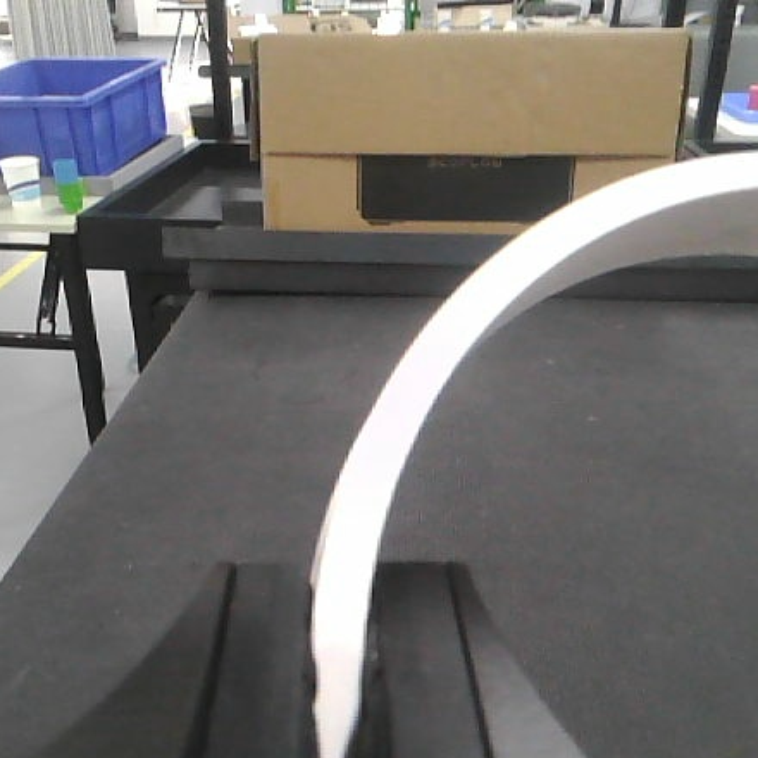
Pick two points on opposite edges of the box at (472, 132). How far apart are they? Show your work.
Actual size ~ 45.3 cm
Edges: (260, 139), (678, 126)
Size in the image = sqrt((678 - 260)**2 + (139 - 126)**2) = 418 px
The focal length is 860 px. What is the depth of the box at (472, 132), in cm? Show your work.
Depth = focal length * actual size / size in the image = 860 * 45.3 / 418 = 93.2 cm
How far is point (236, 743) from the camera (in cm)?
7.5
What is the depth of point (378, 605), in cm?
9.4
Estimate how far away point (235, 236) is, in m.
1.006
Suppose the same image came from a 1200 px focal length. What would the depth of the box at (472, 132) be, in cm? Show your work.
Depth = focal length * actual size / size in the image = 1200 * 45.3 / 418 = 130.0 cm
